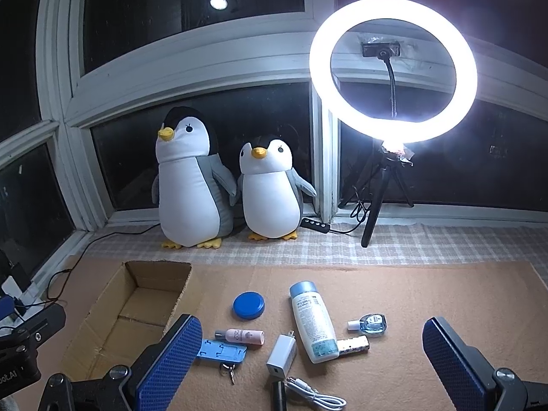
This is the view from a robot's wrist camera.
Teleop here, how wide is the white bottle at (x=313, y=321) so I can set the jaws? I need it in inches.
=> Approx. 1.9 in.
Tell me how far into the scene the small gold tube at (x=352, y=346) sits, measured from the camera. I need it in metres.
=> Approx. 0.335 m.
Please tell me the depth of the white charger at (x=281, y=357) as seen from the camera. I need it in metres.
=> Approx. 0.301 m.
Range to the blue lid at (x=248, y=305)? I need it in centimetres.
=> Approx. 39.7 cm.
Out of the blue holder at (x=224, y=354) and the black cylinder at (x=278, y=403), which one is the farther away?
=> The blue holder.
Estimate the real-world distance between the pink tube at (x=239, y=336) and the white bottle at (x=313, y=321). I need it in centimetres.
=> Approx. 10.7 cm.
